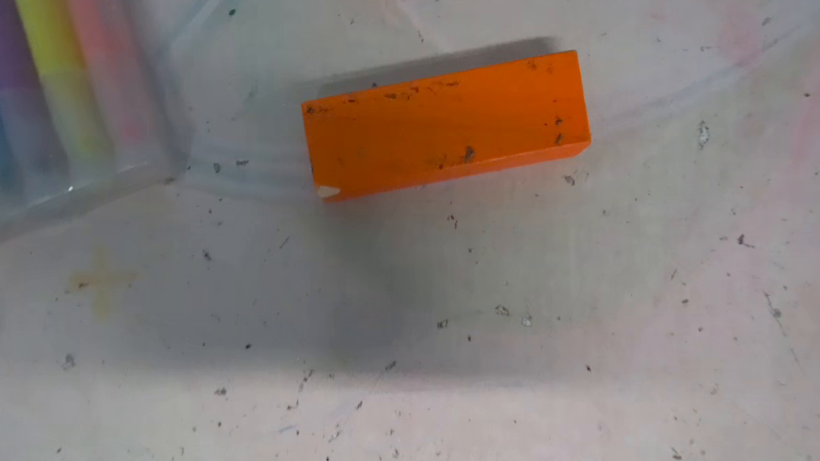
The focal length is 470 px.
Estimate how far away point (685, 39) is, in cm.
15.9
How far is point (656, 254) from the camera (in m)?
0.160
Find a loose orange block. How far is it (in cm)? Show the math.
Position in the image: (444, 124)
Edges: (308, 153), (585, 100)
Apparent size = √((585 - 308)² + (153 - 100)²) = 282 px
True size ≈ 8.9 cm
Depth = focal length · true size / apparent size = 470 · 8.9 / 282 = 14.8 cm
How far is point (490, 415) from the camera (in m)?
0.161
